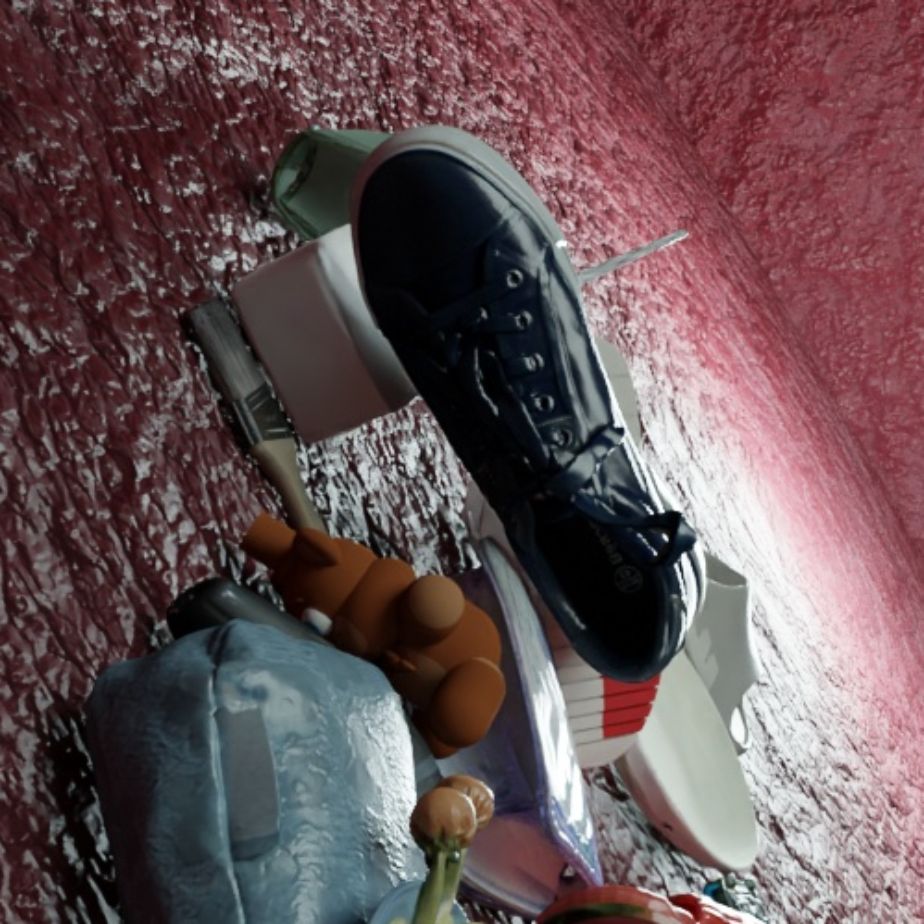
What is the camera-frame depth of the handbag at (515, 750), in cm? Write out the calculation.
Opposite edges: (474, 544), (546, 907)
Real size across the line of sight ~ 17.6 cm
Size in the image = sqrt((546 - 474)**2 + (907 - 544)**2) = 370 px
Focal length ~ 1700 px
Depth = focal length * real size / size in the image = 1700 * 17.6 / 370 = 80.9 cm
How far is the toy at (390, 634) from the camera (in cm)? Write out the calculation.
Opposite edges: (258, 515), (481, 740)
Real size across the line of sight ~ 13.4 cm
Size in the image = sqrt((481 - 258)**2 + (740 - 515)**2) = 317 px
Depth = focal length * real size / size in the image = 1700 * 13.4 / 317 = 71.9 cm
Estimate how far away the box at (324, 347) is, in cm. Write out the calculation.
Opposite edges: (288, 253), (361, 426)
Real size across the line of sight ~ 9.8 cm
Size in the image = sqrt((361 - 288)**2 + (426 - 253)**2) = 188 px
Depth = focal length * real size / size in the image = 1700 * 9.8 / 188 = 88.6 cm
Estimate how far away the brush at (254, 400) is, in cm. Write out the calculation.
Opposite edges: (198, 303), (314, 529)
Real size across the line of sight ~ 11.9 cm
Size in the image = sqrt((314 - 198)**2 + (529 - 303)**2) = 254 px
Depth = focal length * real size / size in the image = 1700 * 11.9 / 254 = 79.6 cm
